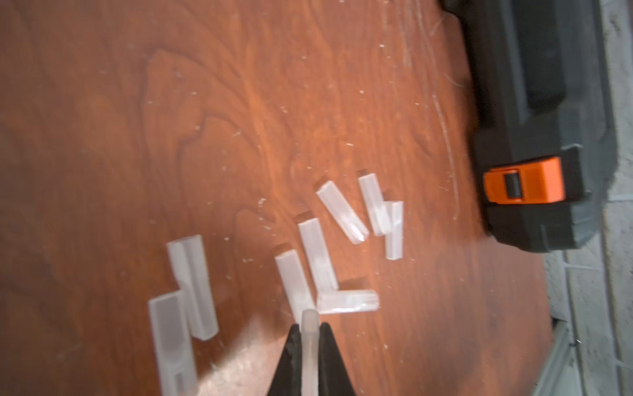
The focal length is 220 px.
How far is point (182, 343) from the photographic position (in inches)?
3.89

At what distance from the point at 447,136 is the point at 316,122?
6.39 inches

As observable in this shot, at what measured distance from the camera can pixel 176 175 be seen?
102 mm

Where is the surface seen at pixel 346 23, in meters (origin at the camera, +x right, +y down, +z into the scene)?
(0.025, -0.124, 0.164)

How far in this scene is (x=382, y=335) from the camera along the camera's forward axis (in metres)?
0.166

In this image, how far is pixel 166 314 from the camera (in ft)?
0.316

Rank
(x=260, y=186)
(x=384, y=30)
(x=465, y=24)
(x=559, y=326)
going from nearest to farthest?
(x=260, y=186) → (x=384, y=30) → (x=465, y=24) → (x=559, y=326)

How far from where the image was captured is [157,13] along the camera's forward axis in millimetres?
101

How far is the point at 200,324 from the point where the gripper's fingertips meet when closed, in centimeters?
5.2

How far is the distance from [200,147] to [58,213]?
0.055 m

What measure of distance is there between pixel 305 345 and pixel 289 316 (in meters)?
0.053

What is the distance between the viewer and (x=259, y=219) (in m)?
0.120

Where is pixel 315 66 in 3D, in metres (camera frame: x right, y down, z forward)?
(0.002, -0.085, 0.147)

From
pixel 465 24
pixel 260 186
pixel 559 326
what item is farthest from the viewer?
pixel 559 326

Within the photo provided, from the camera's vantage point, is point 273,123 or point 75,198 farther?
point 273,123

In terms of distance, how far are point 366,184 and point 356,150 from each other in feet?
0.081

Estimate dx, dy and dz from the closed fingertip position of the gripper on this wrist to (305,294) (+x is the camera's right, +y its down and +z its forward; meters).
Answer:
(-0.003, -0.001, 0.034)

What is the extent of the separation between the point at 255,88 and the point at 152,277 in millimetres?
101

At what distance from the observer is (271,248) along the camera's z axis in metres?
0.123

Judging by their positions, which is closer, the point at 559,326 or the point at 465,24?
the point at 465,24

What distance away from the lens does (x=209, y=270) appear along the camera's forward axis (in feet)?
0.348

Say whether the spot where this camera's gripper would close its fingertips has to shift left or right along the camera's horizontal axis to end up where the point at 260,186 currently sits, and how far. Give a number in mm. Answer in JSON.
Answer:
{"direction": "left", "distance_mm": 28}

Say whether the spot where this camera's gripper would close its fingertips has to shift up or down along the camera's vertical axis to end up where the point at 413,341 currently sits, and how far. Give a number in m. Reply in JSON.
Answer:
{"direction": "down", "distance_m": 0.057}

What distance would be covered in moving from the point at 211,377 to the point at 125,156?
0.100 meters

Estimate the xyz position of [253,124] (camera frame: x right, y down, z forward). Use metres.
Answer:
(-0.032, -0.041, 0.122)

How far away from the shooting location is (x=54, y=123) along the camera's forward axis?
3.23 inches
